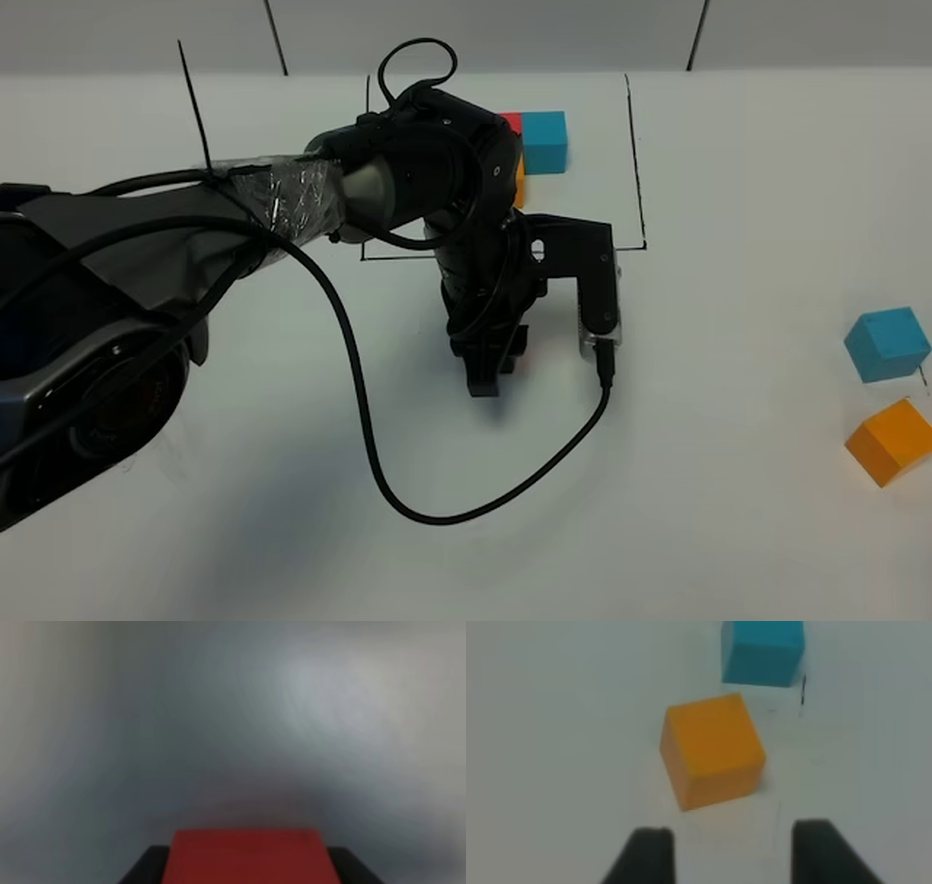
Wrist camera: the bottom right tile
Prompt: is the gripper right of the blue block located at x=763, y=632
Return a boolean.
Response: false

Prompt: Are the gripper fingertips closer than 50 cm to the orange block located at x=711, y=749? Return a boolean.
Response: true

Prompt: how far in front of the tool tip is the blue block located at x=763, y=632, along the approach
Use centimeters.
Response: 29.4 cm ahead.

